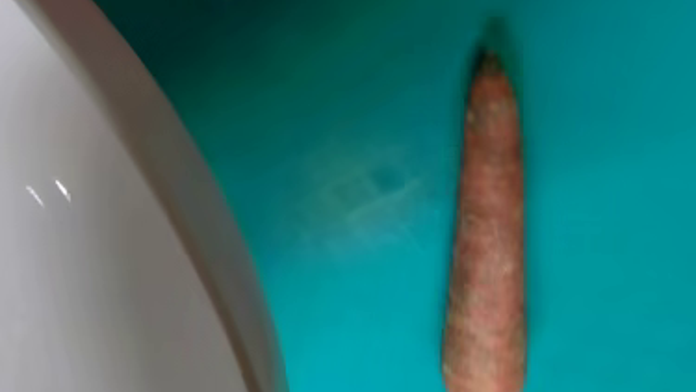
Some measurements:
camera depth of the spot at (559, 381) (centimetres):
23
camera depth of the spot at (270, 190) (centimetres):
20
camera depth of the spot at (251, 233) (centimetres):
21
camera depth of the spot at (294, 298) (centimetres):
23
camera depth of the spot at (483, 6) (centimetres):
16
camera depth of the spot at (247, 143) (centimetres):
19
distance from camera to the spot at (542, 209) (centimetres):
19
